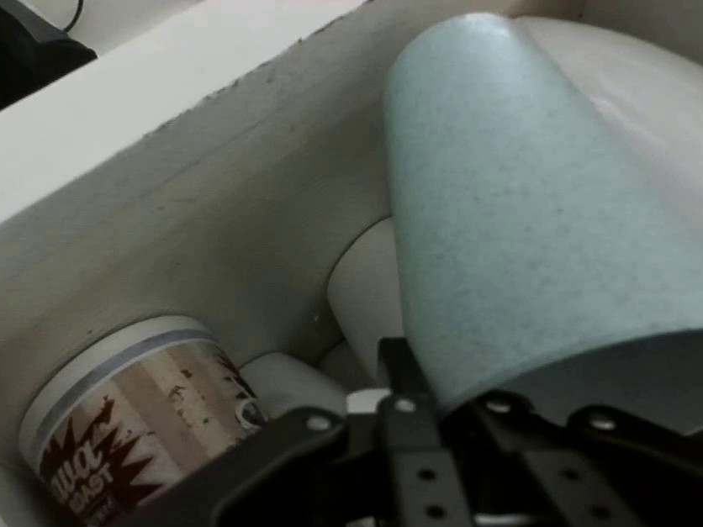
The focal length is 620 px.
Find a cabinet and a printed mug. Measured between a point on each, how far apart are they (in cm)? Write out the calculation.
Cabinet: pixel (167, 201), depth ≈ 20.9 cm
Printed mug: pixel (143, 421), depth ≈ 22.3 cm
Difference in the image plane ≈ 7.8 cm
Depth difference = 22.3 - 20.9 = 1.4 cm
Total distance = sqrt(difference in the image plane^2 + depth difference^2) = sqrt(7.8^2 + 1.4^2) = 7.9 cm
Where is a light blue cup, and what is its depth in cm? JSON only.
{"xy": [546, 218], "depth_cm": 13.2}
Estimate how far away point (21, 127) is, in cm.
18.3
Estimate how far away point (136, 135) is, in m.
0.182
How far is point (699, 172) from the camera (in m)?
0.209
